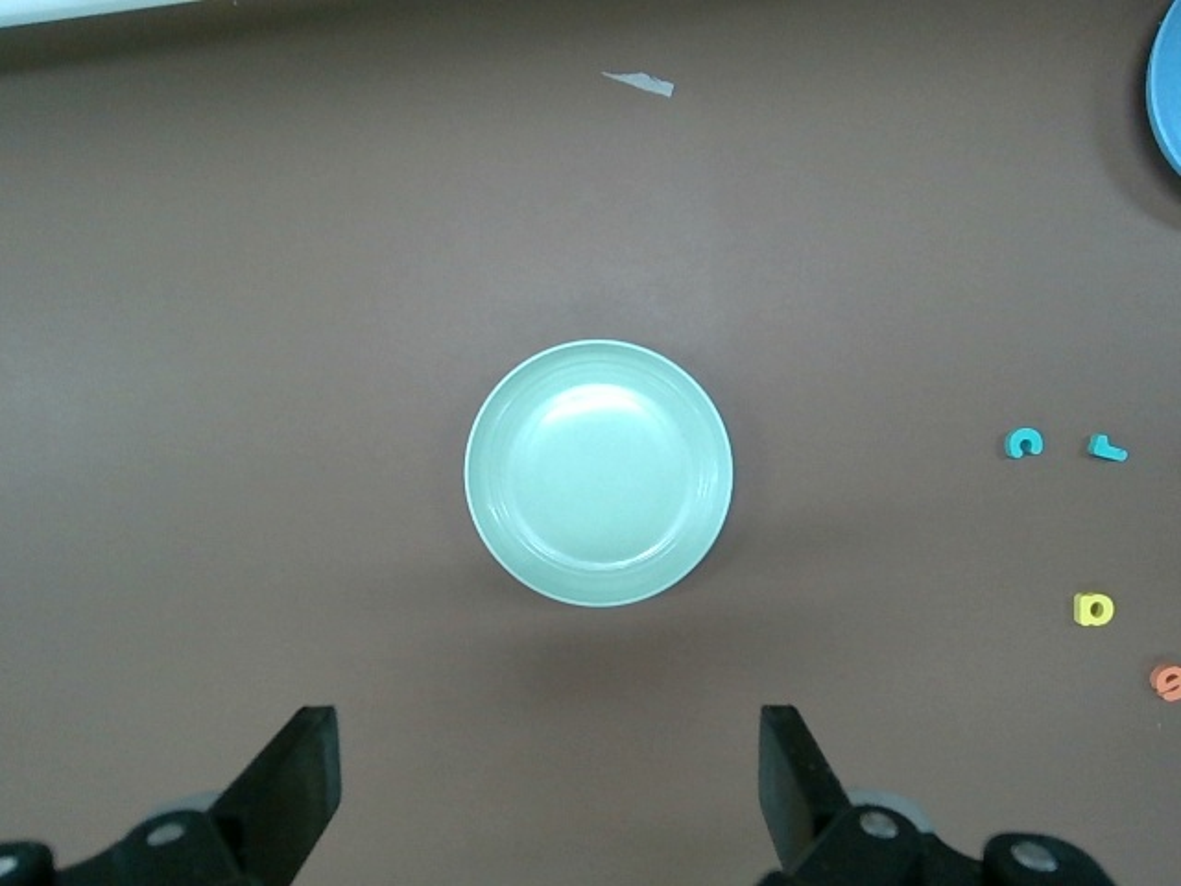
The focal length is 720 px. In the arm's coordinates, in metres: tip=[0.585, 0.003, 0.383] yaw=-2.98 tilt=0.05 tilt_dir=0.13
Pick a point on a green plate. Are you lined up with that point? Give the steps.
Green plate: at (600, 462)
Going straight down, the gripper lands at: (608, 489)
Gap right in the picture ≈ -0.006 m
Gap up in the picture ≈ 0.020 m
Picture right, in the arm's axes = (cos(yaw), sin(yaw)) = (cos(-2.98), sin(-2.98)) = (-0.987, -0.161)
Picture up, in the arm's axes = (-sin(yaw), cos(yaw)) = (0.161, -0.987)
Move = gap right × picture right + gap up × picture up = -0.006 × (-0.987, -0.161) + 0.020 × (0.161, -0.987) = (0.009, -0.019) m
Target = tip + move = (0.585, 0.003) + (0.009, -0.019) = (0.594, -0.016) m
Distance to move = √(0.009² + (-0.019)²) = 0.021 m
Lined up (within 0.02 m)? 0.021 ≥ 0.02, so no
